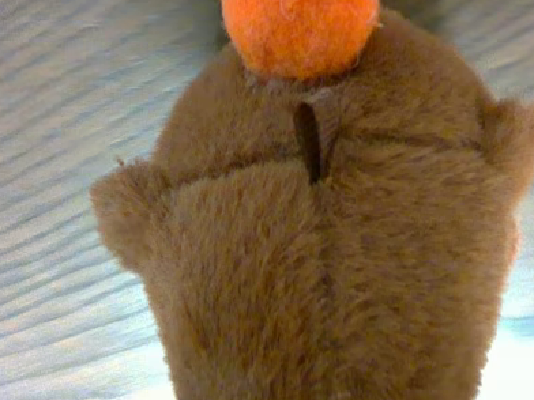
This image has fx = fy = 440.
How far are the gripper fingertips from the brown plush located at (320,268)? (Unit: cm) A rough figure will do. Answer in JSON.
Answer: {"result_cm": 5}
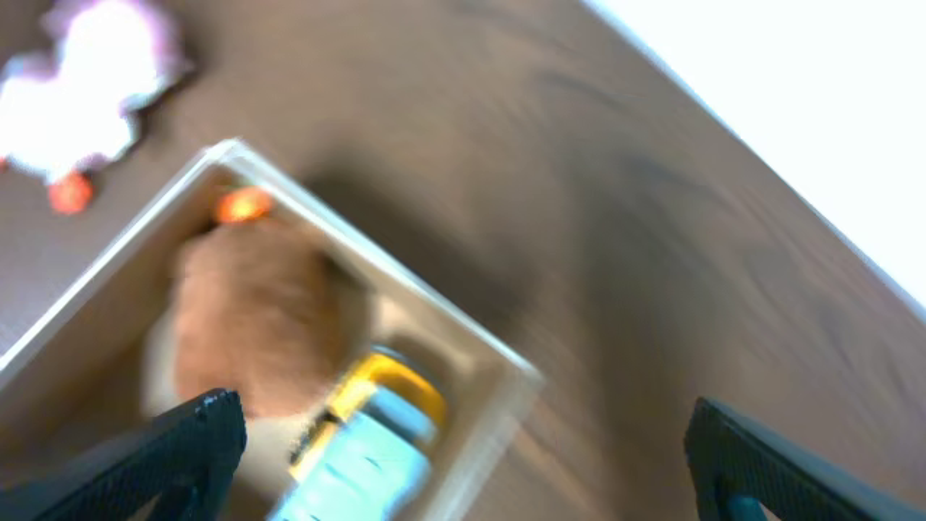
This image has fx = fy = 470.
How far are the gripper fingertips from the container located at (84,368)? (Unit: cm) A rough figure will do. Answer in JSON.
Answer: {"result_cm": 24}
